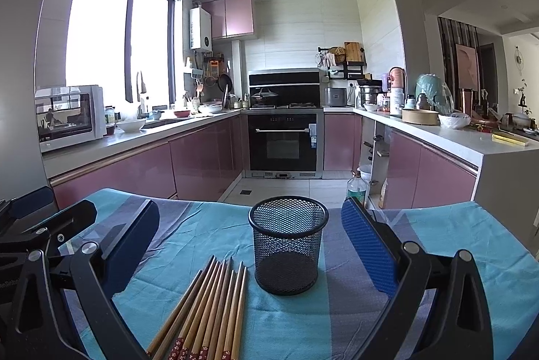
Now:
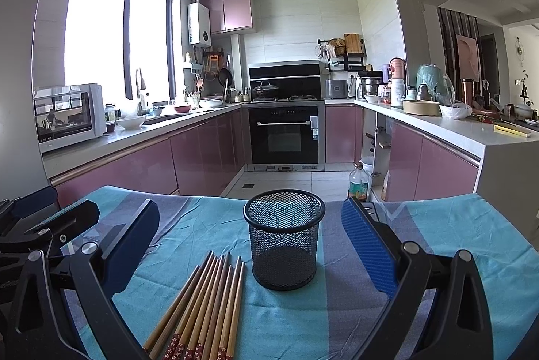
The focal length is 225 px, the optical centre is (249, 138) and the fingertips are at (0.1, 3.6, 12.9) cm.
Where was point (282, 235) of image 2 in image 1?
[286, 240]
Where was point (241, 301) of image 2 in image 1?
[244, 305]
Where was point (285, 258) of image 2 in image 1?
[287, 263]
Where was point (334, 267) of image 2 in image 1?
[336, 273]
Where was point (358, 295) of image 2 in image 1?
[359, 299]
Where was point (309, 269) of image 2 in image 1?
[312, 274]
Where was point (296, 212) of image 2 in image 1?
[299, 218]
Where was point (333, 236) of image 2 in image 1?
[335, 242]
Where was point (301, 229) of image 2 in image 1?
[305, 235]
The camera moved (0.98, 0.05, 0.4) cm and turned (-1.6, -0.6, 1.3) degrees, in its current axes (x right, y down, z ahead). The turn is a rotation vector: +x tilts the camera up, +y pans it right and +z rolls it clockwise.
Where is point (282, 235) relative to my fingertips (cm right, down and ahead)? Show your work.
In image 1: (286, 240)
Lens distortion: small
Corrected for the turn = (286, 240) rotated by (1.6, 0.6, -1.3) degrees = (290, 232)
Disparity in x = 290 - 282 = 8 px, too small to triangulate
Estimated depth ≈ 19.5 cm
Right of the camera ≈ 3.1 cm
Down from the camera ≈ 9.0 cm
Offset = (right, down, depth) - fingertips = (3.1, 9.0, 19.5) - (0.1, 3.6, 12.9) = (3.0, 5.4, 6.6) cm
Would the fingertips close on that exact spot? no
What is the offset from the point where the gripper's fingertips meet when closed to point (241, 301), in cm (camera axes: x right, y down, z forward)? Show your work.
In image 1: (244, 305)
Lens distortion: too large to triangulate
Estimated depth ≈ 20.1 cm
Right of the camera ≈ -0.9 cm
Down from the camera ≈ 18.0 cm
Offset = (right, down, depth) - fingertips = (-0.9, 18.0, 20.1) - (0.1, 3.6, 12.9) = (-1.0, 14.4, 7.2) cm
Would the fingertips close on that exact spot? no
